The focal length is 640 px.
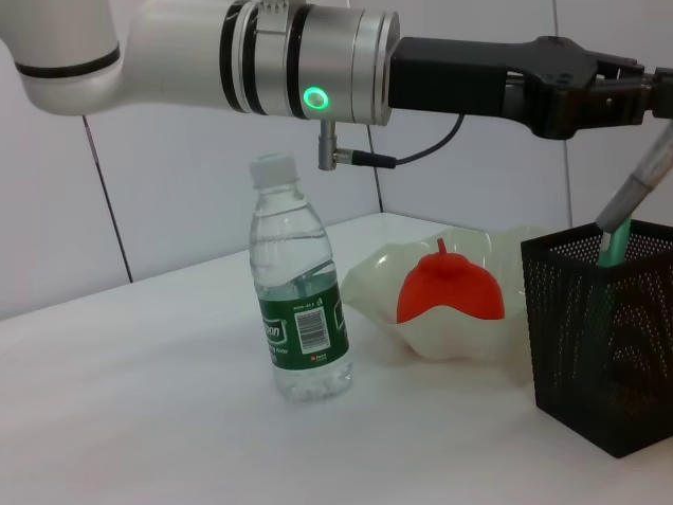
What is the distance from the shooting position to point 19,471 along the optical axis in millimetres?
446

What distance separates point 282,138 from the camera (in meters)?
0.959

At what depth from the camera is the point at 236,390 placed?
51.0cm

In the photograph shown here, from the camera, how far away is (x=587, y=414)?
35.8 cm

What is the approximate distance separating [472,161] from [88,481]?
0.576 meters

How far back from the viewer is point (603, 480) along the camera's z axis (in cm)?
33.2

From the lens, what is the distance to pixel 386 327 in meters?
0.491

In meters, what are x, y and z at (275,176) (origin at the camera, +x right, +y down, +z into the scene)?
(-0.041, -0.051, 0.431)

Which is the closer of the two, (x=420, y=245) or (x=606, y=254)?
(x=606, y=254)

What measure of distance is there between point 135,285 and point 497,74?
0.660 m

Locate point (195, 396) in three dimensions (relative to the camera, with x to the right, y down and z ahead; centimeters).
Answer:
(-11.2, 11.4, 51.3)

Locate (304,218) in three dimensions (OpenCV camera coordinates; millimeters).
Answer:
(-22, -24, 444)

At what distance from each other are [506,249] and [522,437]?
25.2cm

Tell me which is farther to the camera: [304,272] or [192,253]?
[192,253]

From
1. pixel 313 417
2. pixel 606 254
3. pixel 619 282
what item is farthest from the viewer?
pixel 313 417

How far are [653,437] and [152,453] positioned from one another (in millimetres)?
312

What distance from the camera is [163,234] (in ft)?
2.998

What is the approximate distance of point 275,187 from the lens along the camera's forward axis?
0.434m

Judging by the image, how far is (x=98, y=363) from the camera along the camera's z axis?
617 millimetres

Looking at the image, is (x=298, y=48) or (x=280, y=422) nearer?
(x=298, y=48)

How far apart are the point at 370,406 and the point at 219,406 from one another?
0.120 m

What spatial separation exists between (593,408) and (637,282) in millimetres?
78

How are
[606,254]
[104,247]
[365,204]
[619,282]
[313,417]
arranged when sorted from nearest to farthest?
1. [619,282]
2. [606,254]
3. [313,417]
4. [104,247]
5. [365,204]
